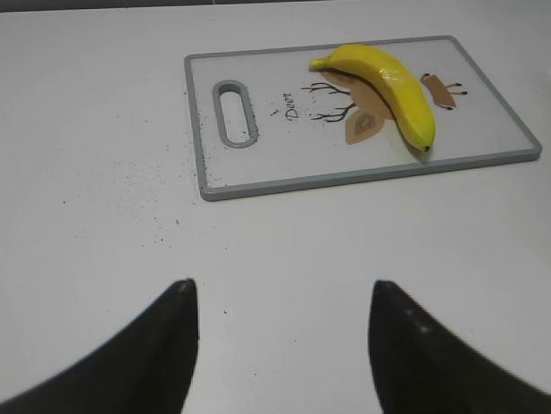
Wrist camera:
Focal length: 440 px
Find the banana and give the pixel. (388, 84)
